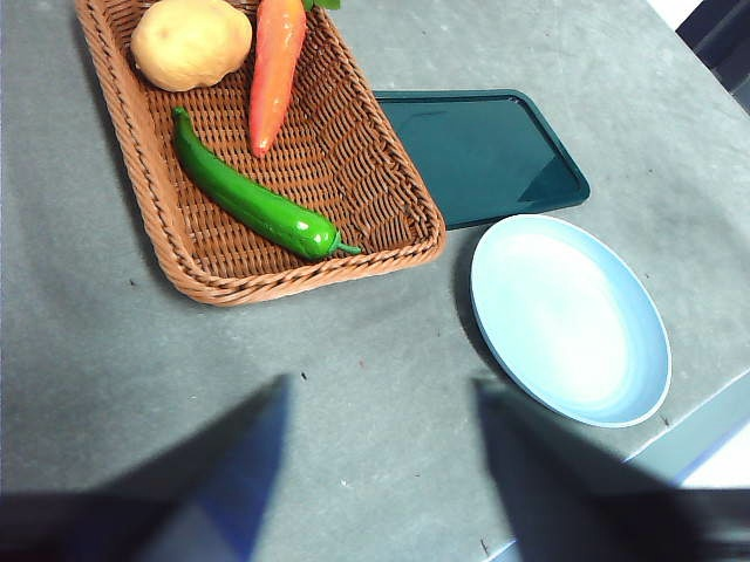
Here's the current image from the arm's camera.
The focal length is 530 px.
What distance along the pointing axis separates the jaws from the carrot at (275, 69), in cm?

The carrot at (275, 69) is 33.0 cm ahead.

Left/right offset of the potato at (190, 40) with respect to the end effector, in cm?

13.8 cm to the left, roughly.

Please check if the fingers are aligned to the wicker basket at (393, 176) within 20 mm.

Yes

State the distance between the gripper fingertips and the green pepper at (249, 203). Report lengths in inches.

10.1 in from the fingertips.

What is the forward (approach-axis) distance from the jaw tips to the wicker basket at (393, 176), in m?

That'd be 0.284 m.

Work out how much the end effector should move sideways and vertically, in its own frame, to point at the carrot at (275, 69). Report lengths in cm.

To line the gripper up with the carrot at (275, 69) in its own frame, it should move 8.3 cm to the left and 8.1 cm up.

